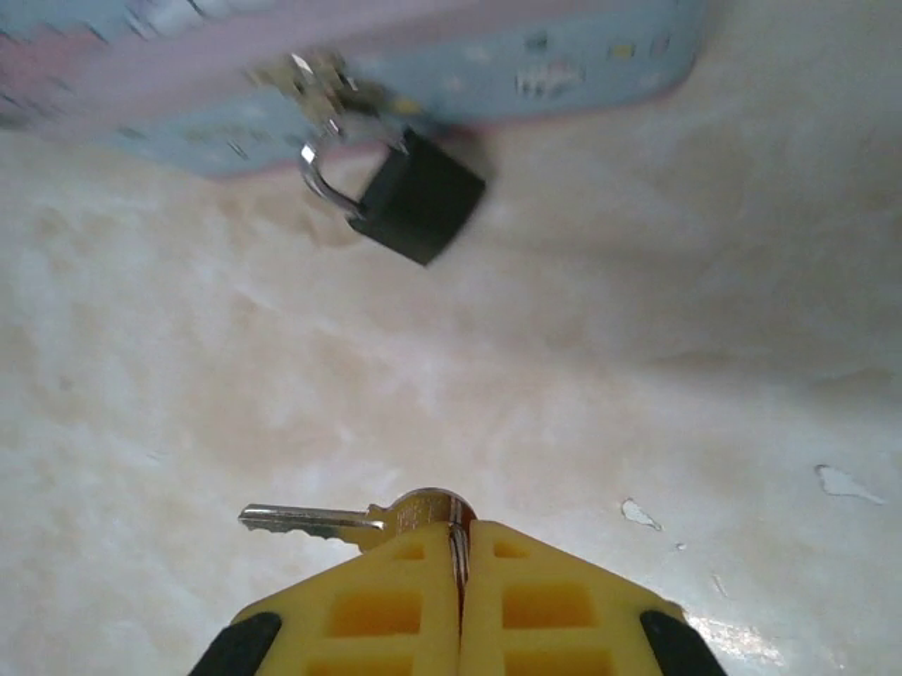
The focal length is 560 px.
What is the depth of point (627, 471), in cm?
16.0
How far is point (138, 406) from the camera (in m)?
0.22
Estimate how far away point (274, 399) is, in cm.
19.9
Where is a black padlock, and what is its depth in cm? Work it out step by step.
Position in the image: (420, 196)
Edges: (355, 228), (418, 134)
Apparent span = sqrt((418 - 355)^2 + (228 - 134)^2) = 113 px
Actual span ≈ 3.0 cm
Distance = focal length * actual span / apparent span = 560 * 3.0 / 113 = 14.9 cm
